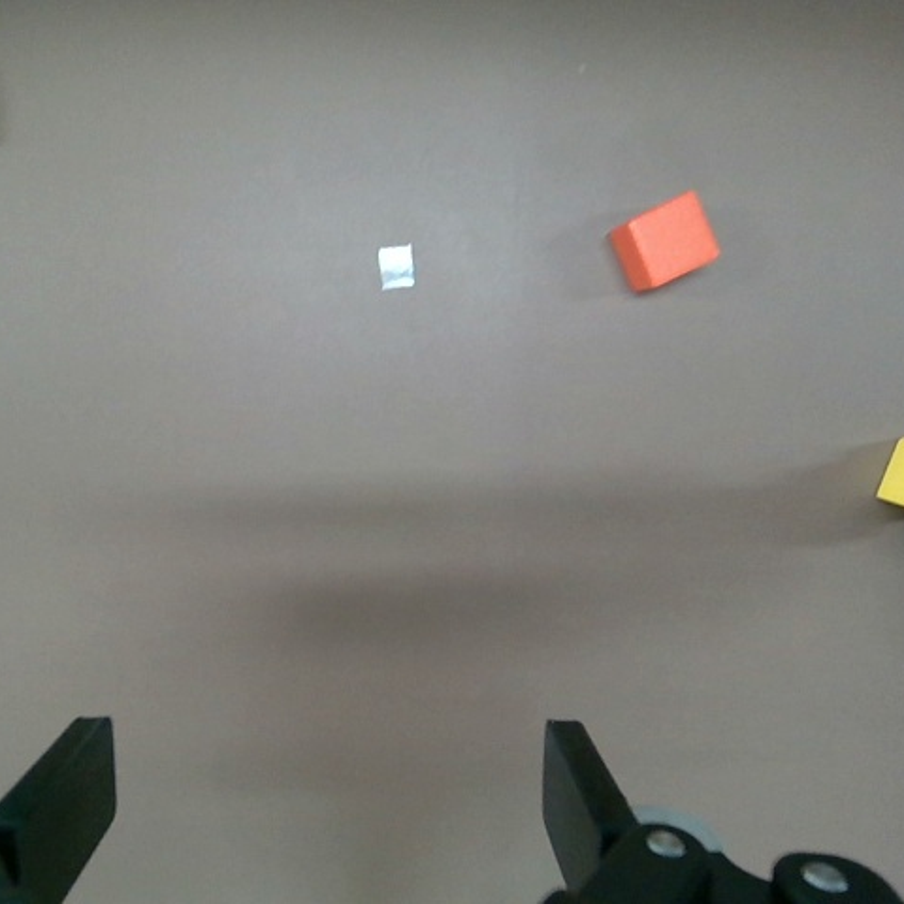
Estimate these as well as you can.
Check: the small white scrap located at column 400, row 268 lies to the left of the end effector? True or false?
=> False.
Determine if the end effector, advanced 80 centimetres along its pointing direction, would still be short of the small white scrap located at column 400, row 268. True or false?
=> False.
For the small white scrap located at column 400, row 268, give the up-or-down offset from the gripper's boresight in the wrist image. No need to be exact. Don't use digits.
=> Up by seventeen centimetres.
